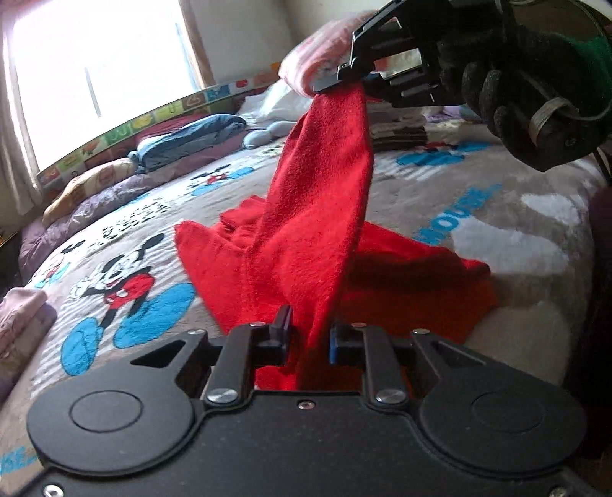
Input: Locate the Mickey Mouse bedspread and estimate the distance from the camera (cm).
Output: (115, 283), 36.3 centimeters
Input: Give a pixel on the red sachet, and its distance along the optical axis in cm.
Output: Not in the image.
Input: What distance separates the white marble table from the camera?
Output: No white marble table in view.
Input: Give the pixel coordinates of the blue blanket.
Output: (191, 142)
